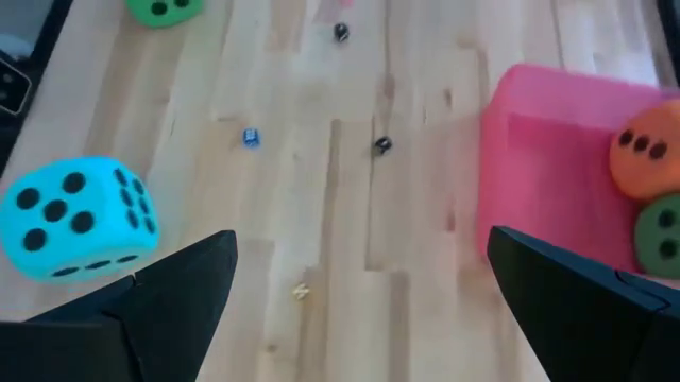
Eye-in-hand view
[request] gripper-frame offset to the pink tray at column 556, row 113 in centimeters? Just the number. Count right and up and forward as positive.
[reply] (22.8, 0.1, 29.0)
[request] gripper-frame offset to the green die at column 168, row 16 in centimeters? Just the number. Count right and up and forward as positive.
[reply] (-20.4, 10.1, 33.7)
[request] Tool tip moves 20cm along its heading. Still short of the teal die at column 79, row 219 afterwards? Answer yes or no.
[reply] no
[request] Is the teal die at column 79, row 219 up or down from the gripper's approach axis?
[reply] down
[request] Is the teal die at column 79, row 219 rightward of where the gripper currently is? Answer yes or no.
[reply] no
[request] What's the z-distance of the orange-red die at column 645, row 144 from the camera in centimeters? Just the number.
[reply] 32.7
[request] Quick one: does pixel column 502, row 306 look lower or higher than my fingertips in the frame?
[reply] lower
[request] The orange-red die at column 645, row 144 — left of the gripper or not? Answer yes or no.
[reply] no
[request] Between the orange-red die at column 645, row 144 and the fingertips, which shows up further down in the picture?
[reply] the fingertips
